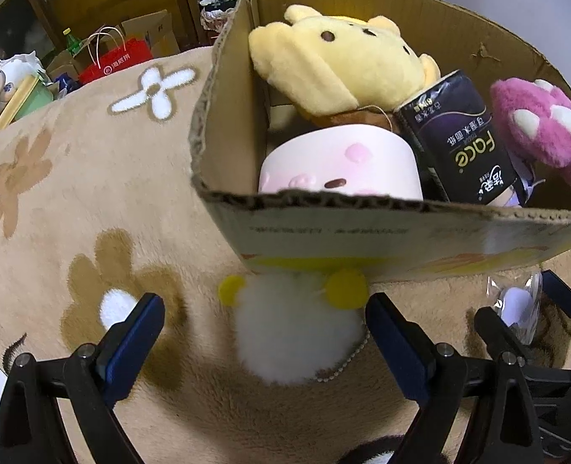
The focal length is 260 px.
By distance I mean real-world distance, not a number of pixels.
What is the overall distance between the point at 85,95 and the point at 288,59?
0.959 feet

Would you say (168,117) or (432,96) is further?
(168,117)

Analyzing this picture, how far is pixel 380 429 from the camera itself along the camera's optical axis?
0.370 ft

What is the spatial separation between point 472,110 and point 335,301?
4.24 inches

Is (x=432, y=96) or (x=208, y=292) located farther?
(x=208, y=292)

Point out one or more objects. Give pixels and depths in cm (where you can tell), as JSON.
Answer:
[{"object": "white fluffy pompom toy", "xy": [294, 331]}, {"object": "yellow plush", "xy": [336, 62], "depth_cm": 9.1}, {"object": "tan blanket", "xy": [80, 201], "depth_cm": 16.5}, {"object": "cardboard box", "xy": [324, 235], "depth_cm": 5.7}, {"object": "dark tissue pack", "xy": [462, 142], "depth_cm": 9.5}, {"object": "pink plush", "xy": [340, 163], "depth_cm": 9.1}]

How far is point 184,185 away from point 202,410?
0.478 ft

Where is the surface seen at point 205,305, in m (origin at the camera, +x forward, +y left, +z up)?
(0.139, 0.045, -0.043)

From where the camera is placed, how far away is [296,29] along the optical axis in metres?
0.089

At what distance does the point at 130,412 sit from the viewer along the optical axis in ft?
0.371

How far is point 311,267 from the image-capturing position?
9.2 centimetres

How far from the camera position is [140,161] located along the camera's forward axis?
175mm

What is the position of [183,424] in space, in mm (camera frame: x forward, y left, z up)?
(114, 57, -115)

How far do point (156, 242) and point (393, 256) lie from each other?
0.454ft

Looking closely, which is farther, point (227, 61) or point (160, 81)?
point (160, 81)

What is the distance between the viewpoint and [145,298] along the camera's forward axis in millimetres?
96

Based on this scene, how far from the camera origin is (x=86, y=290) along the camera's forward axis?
0.469ft

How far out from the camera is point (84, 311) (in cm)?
13.8
